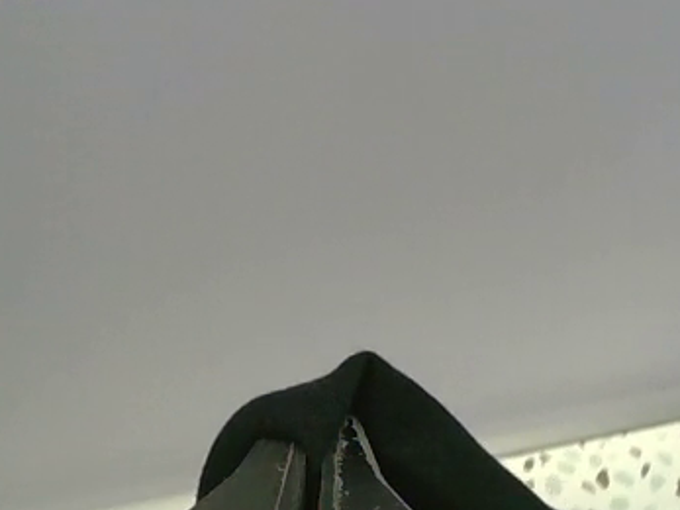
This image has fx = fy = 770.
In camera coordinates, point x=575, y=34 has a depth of 46.0 centimeters.
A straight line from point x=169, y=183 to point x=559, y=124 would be 25.1 centimeters long.
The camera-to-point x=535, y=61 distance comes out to 46.3 centimeters.
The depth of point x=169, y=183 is 43.4 centimeters.
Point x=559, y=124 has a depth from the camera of 49.9 centimeters.
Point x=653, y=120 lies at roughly 52.4 centimeters from the camera.
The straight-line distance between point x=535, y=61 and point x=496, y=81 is 2.7 centimeters.
